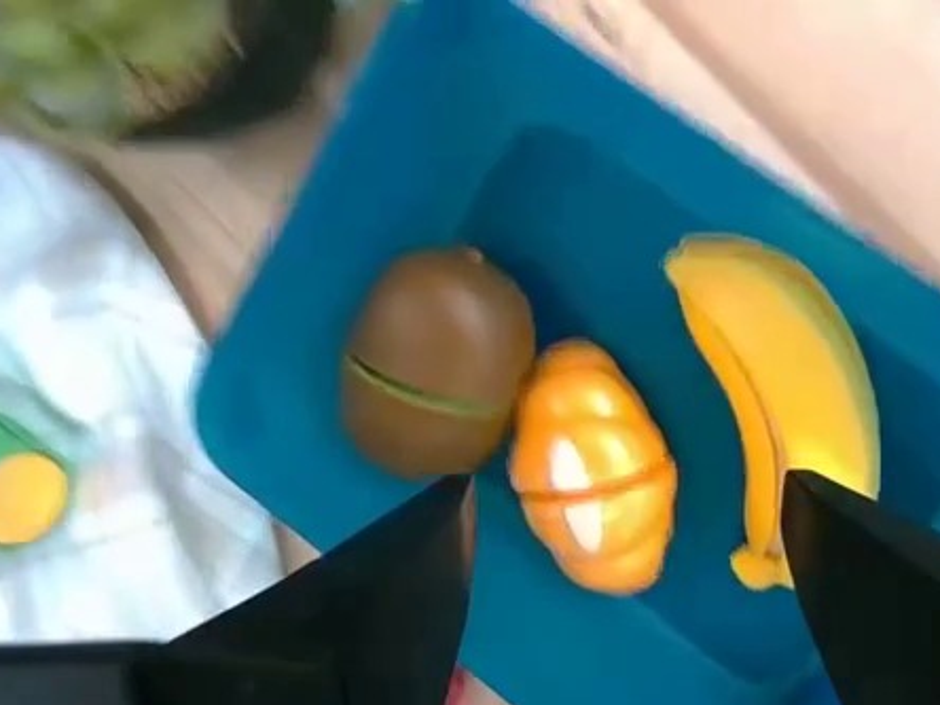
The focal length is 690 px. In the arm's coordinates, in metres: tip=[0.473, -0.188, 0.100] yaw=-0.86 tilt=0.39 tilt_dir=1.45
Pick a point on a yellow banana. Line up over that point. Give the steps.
Yellow banana: pixel (782, 403)
Where the gripper would land: (697, 419)
Error right in the picture ~ 0.023 m
Error up in the picture ~ 0.009 m
Picture right, in the arm's axes = (cos(yaw), sin(yaw)) = (cos(-0.86), sin(-0.86)) = (0.652, -0.758)
Picture up, in the arm's axes = (-sin(yaw), cos(yaw)) = (0.758, 0.652)
Move = error right * picture right + error up * picture up = 0.023 * (0.652, -0.758) + 0.009 * (0.758, 0.652) = (0.022, -0.012) m
Goal = tip + move = (0.473, -0.188) + (0.022, -0.012) = (0.495, -0.200) m
Distance to move = sqrt(0.022**2 + (-0.012)**2) = 0.025 m
Lined up already (within 0.02 m)? 0.025 >= 0.02, so no
